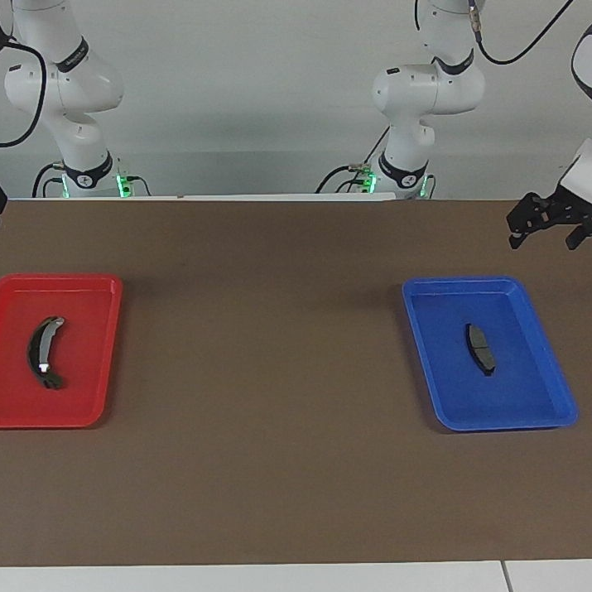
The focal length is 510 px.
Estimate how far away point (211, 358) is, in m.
0.99
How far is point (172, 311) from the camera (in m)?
1.05
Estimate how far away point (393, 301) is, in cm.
107.4
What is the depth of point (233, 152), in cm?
191.1
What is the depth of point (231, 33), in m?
1.54
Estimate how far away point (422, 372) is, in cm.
96.8
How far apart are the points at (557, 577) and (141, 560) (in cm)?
64.1
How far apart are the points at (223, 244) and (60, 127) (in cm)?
46.4
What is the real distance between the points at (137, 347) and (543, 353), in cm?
79.4
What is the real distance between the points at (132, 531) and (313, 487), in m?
0.30
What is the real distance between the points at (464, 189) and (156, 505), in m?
1.83
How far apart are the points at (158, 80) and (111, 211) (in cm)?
67.2
